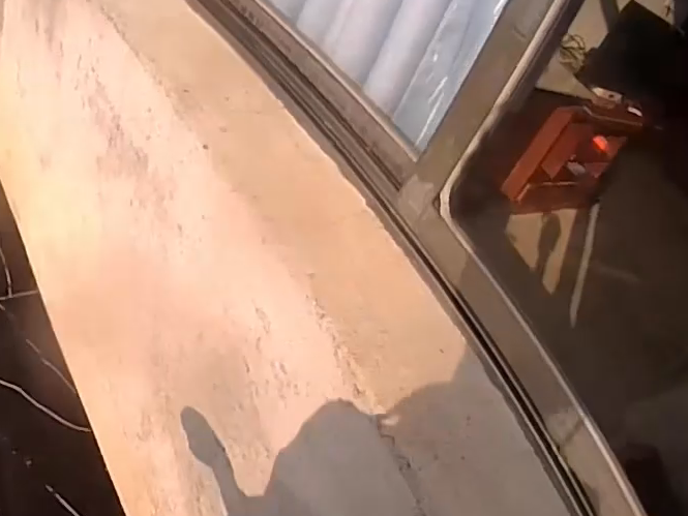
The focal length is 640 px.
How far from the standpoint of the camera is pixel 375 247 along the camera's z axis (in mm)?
724

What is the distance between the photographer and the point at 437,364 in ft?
2.13

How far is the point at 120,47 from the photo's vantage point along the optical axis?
3.006ft

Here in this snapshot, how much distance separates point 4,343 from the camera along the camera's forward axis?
1.31 meters

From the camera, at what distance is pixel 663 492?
5.110 ft

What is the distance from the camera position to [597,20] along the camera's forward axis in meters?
2.72

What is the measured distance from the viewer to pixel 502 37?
1.989ft

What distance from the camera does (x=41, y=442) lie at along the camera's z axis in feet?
3.98
